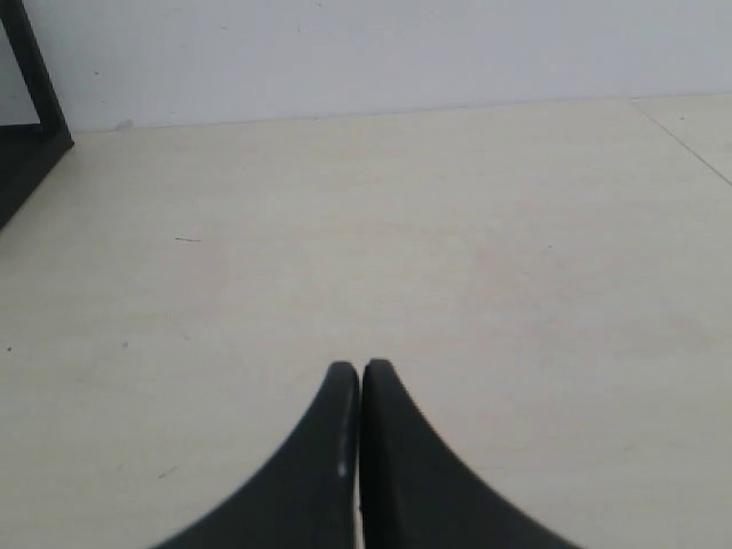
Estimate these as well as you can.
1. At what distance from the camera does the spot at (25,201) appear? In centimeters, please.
That's 53 centimeters.
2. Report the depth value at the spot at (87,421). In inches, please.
It's 13 inches away.
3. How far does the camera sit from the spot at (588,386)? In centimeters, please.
Roughly 33 centimeters.
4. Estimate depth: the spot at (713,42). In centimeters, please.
65 centimeters or so.
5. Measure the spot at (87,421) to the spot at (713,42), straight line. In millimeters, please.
I'd say 725 millimeters.
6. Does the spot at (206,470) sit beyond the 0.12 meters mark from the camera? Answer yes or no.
Yes
